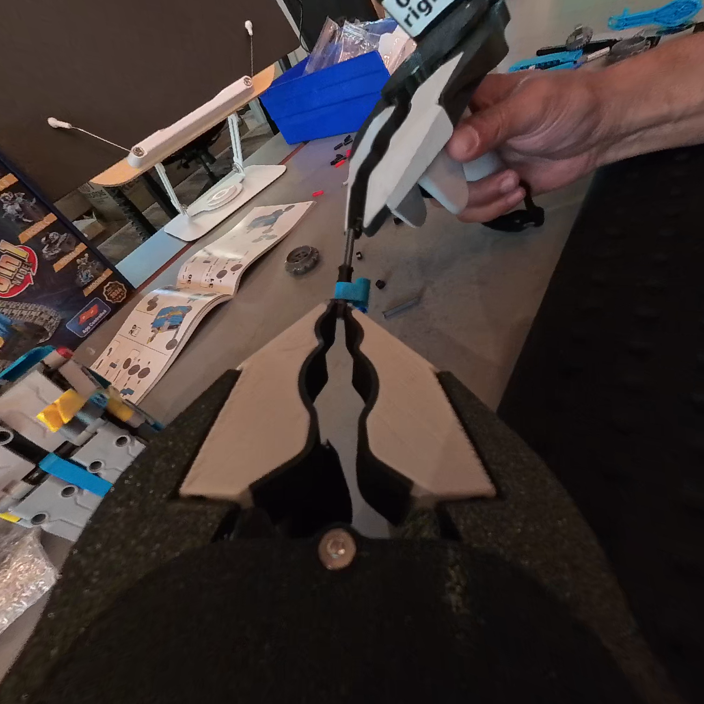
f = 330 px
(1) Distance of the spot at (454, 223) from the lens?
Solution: 0.307 m
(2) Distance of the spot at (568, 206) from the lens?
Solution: 0.266 m
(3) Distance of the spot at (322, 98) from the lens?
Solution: 0.536 m
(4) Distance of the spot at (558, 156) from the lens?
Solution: 0.212 m
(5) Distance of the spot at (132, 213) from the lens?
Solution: 1.626 m
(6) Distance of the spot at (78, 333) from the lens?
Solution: 0.420 m
